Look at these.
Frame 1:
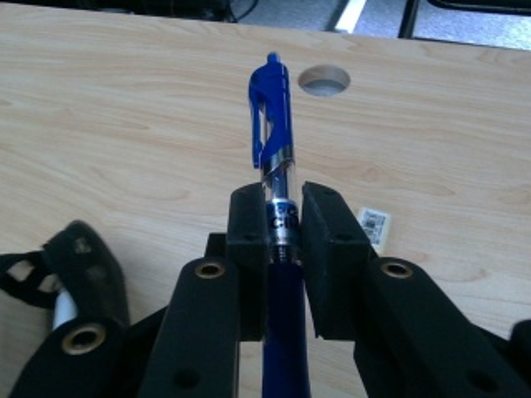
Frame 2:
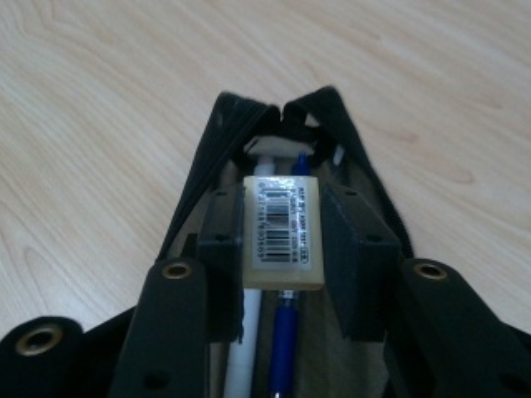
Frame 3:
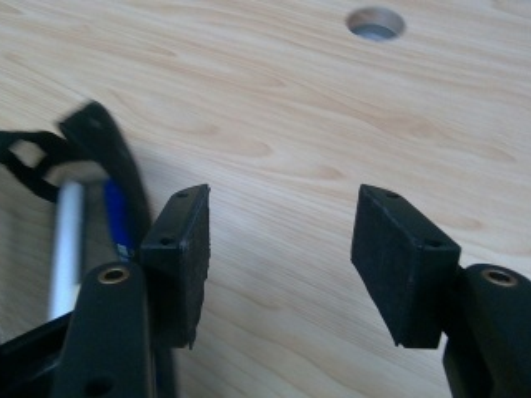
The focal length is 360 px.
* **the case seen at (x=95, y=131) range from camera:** 18.0 centimetres.
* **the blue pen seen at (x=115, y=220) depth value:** 21.4 centimetres.
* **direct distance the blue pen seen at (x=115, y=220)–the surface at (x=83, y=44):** 19.1 centimetres.
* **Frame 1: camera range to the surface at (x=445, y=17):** 146.0 centimetres.
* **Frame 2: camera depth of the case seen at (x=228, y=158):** 16.2 centimetres.
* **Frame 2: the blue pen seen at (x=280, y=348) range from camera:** 17.5 centimetres.
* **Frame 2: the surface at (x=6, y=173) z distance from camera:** 22.8 centimetres.
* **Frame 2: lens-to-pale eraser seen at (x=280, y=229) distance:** 10.6 centimetres.
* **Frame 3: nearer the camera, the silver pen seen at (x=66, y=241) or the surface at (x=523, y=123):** The silver pen seen at (x=66, y=241).
